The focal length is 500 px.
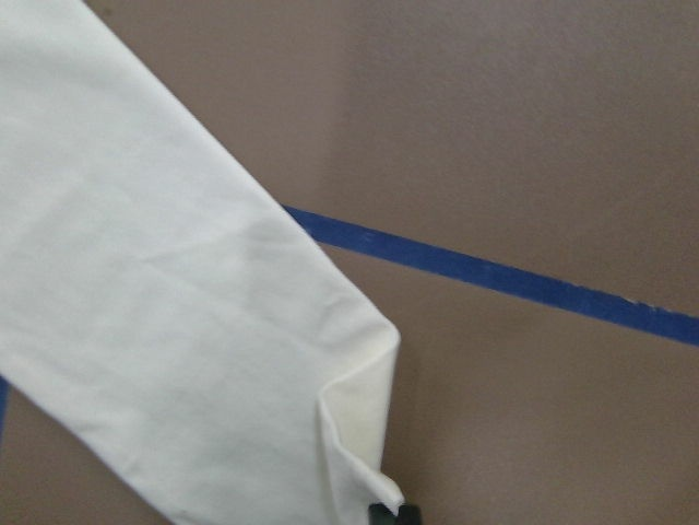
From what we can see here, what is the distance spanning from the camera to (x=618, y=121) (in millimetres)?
176

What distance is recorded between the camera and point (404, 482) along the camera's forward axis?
0.20 m

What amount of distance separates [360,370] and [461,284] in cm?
5.0

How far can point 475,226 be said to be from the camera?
185 millimetres

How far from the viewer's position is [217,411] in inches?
7.87

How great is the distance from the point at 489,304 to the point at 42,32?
19.8cm

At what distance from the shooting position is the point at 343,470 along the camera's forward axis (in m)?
0.19

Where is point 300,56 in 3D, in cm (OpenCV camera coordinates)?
(-1.8, -7.4, 18.4)

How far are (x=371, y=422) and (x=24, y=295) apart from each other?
0.485ft

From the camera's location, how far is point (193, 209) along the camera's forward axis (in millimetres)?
193

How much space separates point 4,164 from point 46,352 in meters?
0.08

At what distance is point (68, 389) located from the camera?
0.20 m

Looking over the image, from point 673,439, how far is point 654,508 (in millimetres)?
28

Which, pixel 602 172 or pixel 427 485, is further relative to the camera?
pixel 427 485

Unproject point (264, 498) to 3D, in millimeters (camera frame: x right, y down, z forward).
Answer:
(-35, 95, 202)

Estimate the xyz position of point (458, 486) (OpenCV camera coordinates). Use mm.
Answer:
(42, 88, 197)

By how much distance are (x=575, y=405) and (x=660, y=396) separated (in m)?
0.03

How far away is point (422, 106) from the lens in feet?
0.60

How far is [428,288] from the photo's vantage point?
19.0 cm
